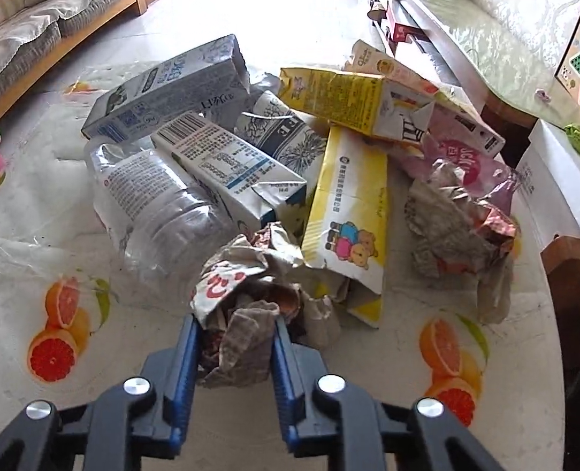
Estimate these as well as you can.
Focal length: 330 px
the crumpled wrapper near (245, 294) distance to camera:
12.0 centimeters
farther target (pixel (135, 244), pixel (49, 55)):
pixel (49, 55)
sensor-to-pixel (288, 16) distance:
164.6 centimeters
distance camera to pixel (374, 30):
160.7 centimeters
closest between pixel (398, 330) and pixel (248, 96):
pixel (398, 330)
